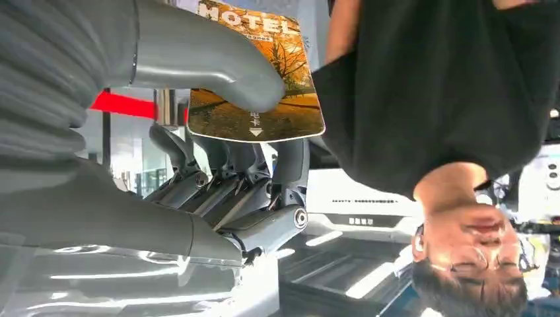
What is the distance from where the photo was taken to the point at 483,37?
19.13 inches

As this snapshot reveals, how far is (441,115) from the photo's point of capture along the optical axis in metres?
0.518

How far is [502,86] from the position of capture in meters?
0.493

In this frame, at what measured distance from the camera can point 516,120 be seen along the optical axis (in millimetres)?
500

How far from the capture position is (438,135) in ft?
1.724
